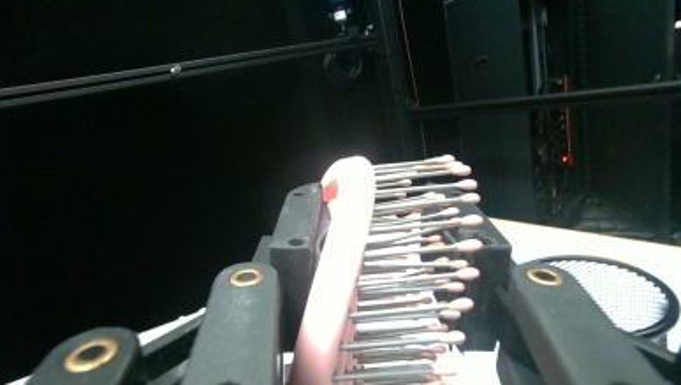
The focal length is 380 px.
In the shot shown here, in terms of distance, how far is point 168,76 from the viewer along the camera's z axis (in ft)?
3.187

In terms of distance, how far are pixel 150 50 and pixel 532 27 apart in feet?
4.944

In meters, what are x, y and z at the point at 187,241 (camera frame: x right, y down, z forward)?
(-0.455, 0.147, 1.135)

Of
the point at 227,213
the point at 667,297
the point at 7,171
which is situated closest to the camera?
the point at 667,297

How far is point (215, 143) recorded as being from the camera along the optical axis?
1146mm

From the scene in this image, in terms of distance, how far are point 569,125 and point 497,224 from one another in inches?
59.73

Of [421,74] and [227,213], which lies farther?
[421,74]

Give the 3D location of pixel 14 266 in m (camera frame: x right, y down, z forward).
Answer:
(-0.794, 0.180, 0.926)

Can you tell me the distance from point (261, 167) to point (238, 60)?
0.338m

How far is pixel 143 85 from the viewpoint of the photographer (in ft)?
3.137

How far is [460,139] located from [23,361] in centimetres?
159.6

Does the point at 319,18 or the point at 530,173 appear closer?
the point at 319,18

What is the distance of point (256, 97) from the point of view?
1203 mm

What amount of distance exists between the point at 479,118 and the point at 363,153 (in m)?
0.503

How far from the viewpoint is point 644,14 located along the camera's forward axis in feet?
4.177

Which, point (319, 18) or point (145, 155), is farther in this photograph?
point (319, 18)

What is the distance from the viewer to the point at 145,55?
100.9 cm

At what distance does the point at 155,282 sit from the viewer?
1.099 m

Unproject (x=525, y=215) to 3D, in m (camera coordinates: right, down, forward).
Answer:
(0.764, 0.095, 1.573)

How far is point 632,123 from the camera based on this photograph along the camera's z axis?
1490 mm

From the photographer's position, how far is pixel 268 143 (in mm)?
1246

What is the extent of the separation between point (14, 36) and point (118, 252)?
22.36 inches

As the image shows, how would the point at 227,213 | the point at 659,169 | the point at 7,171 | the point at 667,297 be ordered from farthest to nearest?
the point at 659,169
the point at 227,213
the point at 7,171
the point at 667,297
